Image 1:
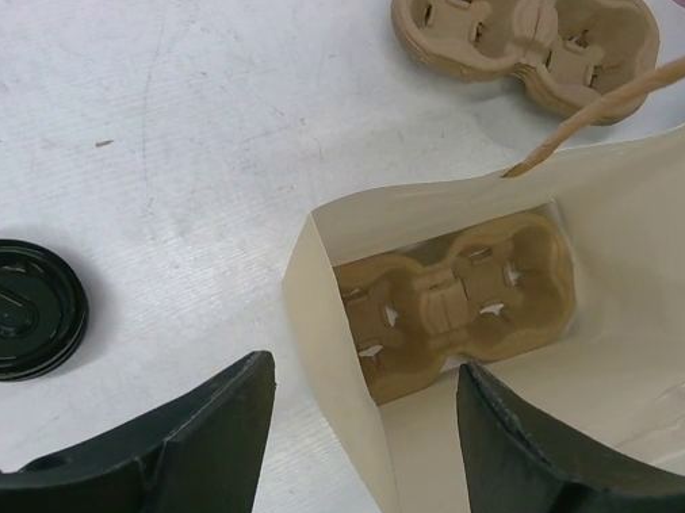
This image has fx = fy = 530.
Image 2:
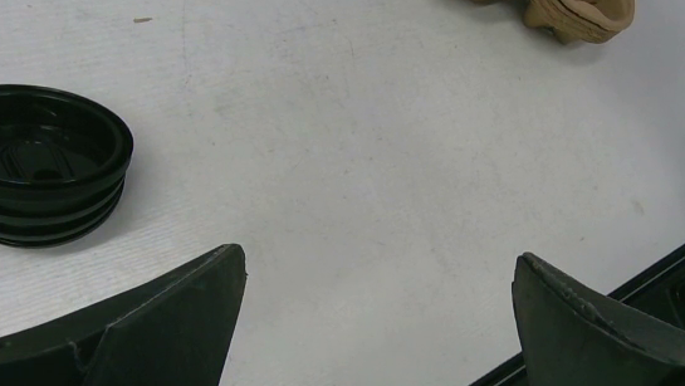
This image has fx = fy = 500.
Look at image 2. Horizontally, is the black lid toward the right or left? left
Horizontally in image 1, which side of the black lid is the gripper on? right
